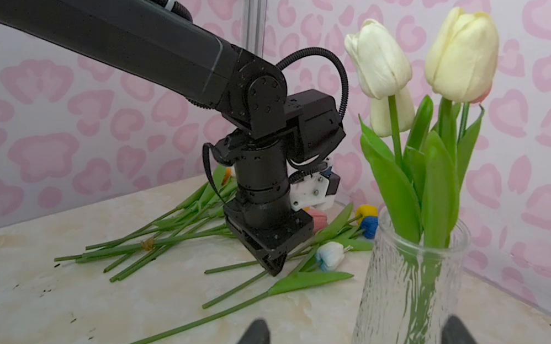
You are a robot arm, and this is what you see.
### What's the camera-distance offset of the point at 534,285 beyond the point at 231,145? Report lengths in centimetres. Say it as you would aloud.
ten centimetres

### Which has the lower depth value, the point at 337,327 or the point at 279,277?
the point at 337,327

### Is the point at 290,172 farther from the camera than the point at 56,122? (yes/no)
no

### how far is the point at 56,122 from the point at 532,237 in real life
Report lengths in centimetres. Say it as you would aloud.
seventy-six centimetres

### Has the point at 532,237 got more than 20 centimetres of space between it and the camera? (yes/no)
yes

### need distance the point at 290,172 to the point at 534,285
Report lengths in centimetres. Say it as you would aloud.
thirty-nine centimetres

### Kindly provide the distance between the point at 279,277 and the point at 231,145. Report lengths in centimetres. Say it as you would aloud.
twenty-one centimetres

